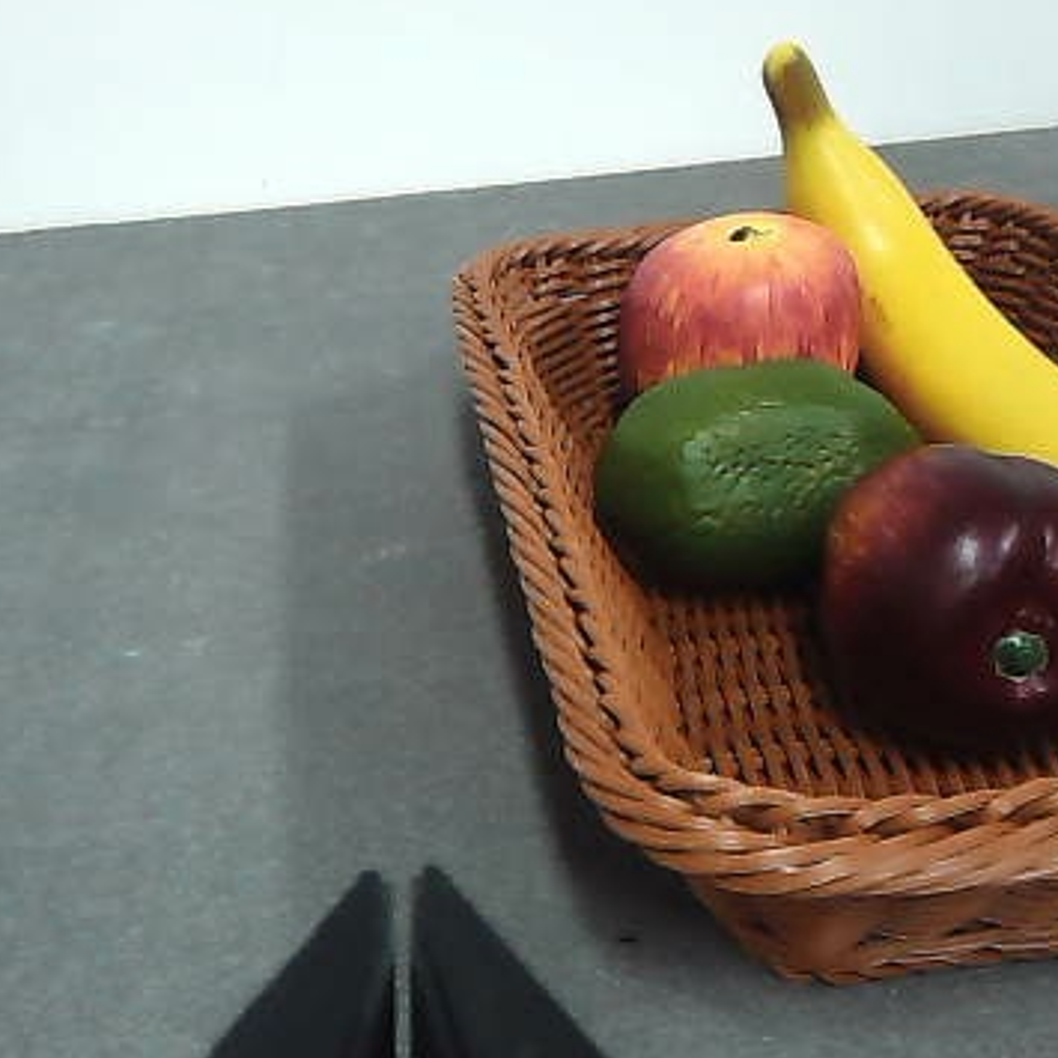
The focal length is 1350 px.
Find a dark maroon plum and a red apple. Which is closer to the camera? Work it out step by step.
Dark maroon plum: pixel (984, 591), depth ≈ 26.7 cm
Red apple: pixel (740, 296), depth ≈ 36.6 cm
Comparison: 26.7 < 36.6
Closer: dark maroon plum
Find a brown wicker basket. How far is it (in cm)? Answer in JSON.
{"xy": [919, 835], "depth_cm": 20.6}
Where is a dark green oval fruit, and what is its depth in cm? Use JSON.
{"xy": [746, 472], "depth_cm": 32.0}
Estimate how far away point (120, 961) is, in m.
0.27
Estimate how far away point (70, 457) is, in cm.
46.8
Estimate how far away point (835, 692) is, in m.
0.31
